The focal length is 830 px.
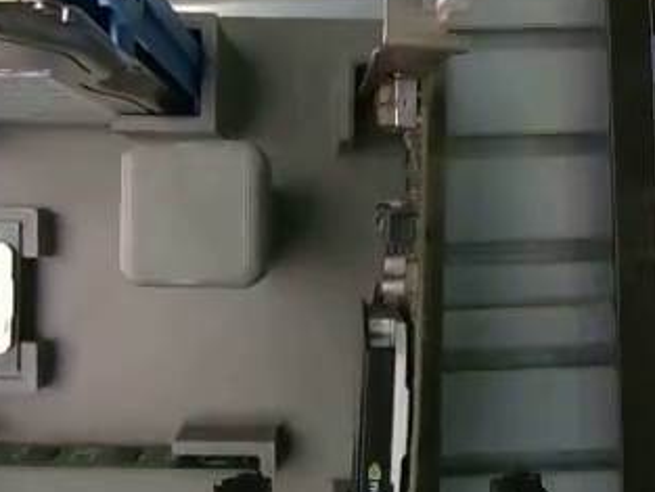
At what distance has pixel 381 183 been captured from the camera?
30.3 centimetres

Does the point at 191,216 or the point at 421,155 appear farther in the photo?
the point at 421,155

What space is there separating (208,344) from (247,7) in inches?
4.96

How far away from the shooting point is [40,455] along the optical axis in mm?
287

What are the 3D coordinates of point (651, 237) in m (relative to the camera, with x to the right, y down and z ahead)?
(0.115, -0.003, 0.289)

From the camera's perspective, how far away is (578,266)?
1.004ft

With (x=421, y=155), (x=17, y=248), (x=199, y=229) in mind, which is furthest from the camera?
(x=17, y=248)

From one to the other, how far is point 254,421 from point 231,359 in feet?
0.081

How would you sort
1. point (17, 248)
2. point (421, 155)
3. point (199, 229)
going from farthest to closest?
point (17, 248)
point (421, 155)
point (199, 229)

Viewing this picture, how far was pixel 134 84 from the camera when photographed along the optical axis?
0.738 ft

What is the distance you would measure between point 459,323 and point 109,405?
13.3 centimetres

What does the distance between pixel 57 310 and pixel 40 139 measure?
0.207 ft

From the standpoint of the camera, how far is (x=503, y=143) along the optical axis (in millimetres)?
306

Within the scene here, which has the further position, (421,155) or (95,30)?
(421,155)

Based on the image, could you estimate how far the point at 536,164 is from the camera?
306 mm

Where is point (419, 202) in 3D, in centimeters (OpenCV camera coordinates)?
(2.5, -1.2, 22.5)

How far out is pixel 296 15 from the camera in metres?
0.308

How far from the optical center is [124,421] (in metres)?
0.305

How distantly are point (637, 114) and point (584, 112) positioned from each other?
22 millimetres

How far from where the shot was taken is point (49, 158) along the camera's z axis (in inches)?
11.96

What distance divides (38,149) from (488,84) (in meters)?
0.167

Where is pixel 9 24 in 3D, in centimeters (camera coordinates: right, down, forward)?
(-6.1, -4.3, 16.1)

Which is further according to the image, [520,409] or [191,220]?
[520,409]
